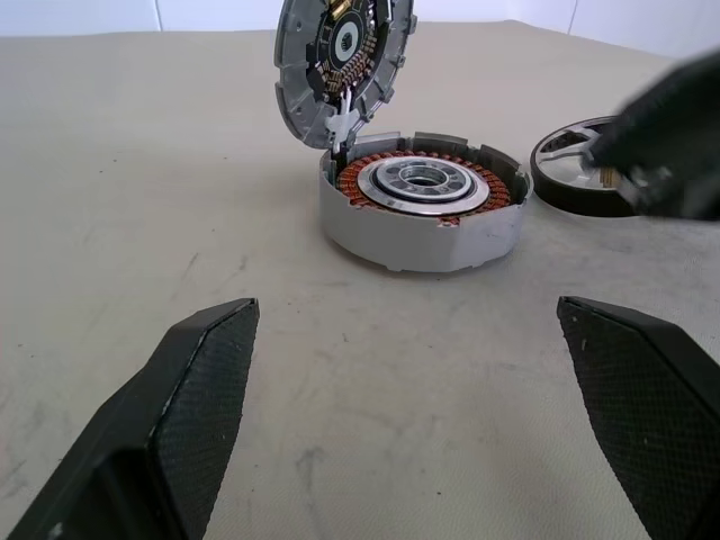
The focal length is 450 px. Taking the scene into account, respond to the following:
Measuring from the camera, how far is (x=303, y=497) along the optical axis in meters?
0.108

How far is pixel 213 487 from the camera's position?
7.5cm

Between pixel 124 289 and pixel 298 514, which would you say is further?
pixel 124 289

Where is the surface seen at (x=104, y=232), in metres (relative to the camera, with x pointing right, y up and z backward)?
(-0.118, 0.019, -0.204)

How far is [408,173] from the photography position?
0.702 ft

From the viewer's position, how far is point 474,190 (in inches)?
7.98

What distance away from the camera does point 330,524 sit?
103mm

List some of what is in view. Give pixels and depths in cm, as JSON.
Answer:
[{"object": "spoked rotor", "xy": [567, 156], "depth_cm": 25.8}]

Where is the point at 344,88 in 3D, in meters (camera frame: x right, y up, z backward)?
(-0.006, 0.083, -0.199)

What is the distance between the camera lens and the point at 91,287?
171mm

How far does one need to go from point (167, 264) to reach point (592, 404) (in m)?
0.162

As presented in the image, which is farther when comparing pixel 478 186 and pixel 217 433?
pixel 478 186

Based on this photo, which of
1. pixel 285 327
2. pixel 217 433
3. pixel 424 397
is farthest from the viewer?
pixel 285 327

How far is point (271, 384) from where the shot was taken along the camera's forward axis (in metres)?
0.136

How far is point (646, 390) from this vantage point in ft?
0.236

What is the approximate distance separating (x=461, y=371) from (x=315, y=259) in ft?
0.265

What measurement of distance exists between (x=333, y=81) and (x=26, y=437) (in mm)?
168

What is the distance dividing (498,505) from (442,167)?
159 mm
